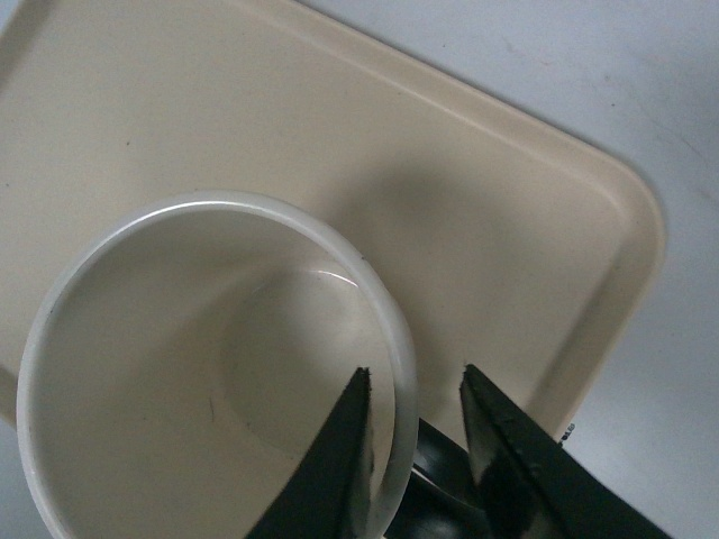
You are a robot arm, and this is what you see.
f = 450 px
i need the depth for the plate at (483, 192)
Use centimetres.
Around 18.0 cm.
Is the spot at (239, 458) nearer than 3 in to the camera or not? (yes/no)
No
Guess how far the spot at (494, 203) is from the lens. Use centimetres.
Maybe 17.9 cm.
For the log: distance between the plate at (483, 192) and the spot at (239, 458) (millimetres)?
My estimate is 137 mm.
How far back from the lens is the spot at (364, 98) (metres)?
Depth: 0.192 m.
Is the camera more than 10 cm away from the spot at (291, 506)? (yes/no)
No
